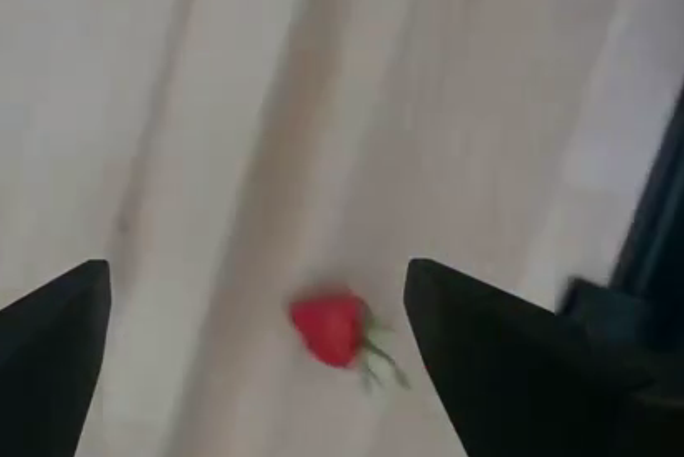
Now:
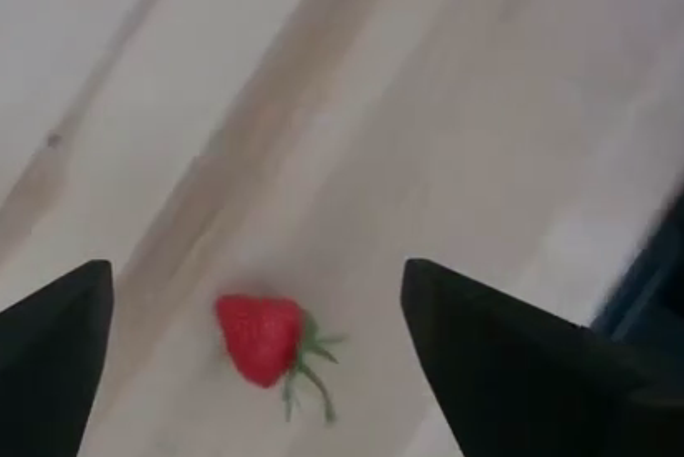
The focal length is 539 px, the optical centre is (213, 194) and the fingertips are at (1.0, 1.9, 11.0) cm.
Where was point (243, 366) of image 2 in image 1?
[320, 354]
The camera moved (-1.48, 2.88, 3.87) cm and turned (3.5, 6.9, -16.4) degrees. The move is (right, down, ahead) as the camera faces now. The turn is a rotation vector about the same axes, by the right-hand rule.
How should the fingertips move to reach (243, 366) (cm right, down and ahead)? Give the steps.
Match in image 1: (320, 354)
Lens distortion: small
Corrected for the turn = (320, 354) rotated by (-3.5, -6.9, 16.4) degrees = (202, 403)
Shift in x = 202 - 243 = -41 px
Pixels from centre = 202 - 213 = -11 px
Depth = (focal length * move right - pixels from centre * move ahead) / shift = (539 * (-1.48) - (-11) * 3.87) / (-41) = (-797.72 - (-42.57)) / (-41) = -755.15 / (-41) = 18.4 cm
Right of the camera = (x - centre x) * depth / focal length = (243 - 213) * 18.4 / 539 = 1.0 cm
Down from the camera = (y - centre y) * depth / focal length = (366 - 194) * 18.4 / 539 = 5.9 cm
From the fingertips = (right, down, depth) - fingertips = (1.0, 5.9, 18.4) - (1.0, 1.9, 11.0) = (0.0, 4.0, 7.4) cm
Between the fingers? no
